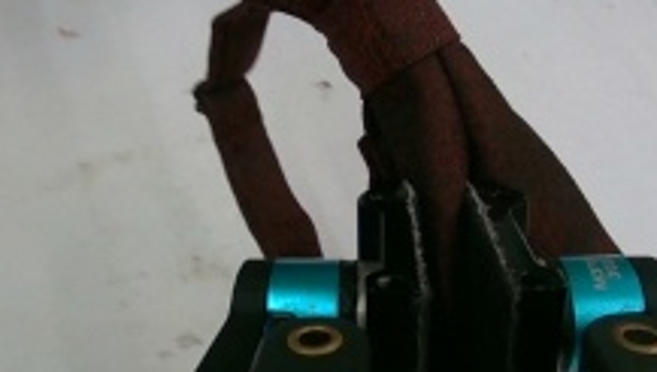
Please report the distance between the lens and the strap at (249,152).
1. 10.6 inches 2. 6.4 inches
2. 6.4 inches
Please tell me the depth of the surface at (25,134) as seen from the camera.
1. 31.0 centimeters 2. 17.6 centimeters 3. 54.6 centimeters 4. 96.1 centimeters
1. 31.0 centimeters
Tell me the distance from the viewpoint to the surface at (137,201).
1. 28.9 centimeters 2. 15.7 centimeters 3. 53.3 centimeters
1. 28.9 centimeters
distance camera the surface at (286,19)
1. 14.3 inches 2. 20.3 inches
1. 14.3 inches
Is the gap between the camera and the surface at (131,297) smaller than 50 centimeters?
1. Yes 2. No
1. Yes
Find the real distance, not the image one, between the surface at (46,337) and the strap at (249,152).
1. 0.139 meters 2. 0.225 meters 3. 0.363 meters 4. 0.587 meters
1. 0.139 meters
